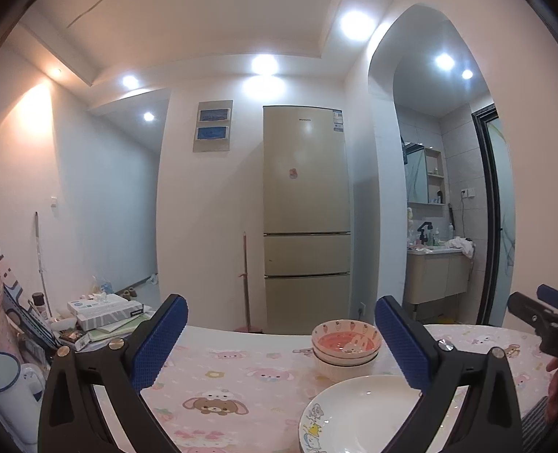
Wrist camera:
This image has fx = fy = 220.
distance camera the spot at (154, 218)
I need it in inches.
141.3
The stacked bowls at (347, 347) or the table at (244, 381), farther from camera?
stacked bowls
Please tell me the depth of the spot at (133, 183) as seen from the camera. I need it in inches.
115.0
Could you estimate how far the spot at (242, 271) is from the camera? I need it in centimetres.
149.8
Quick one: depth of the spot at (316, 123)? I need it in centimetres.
129.2
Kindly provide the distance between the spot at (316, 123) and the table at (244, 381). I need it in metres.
1.373
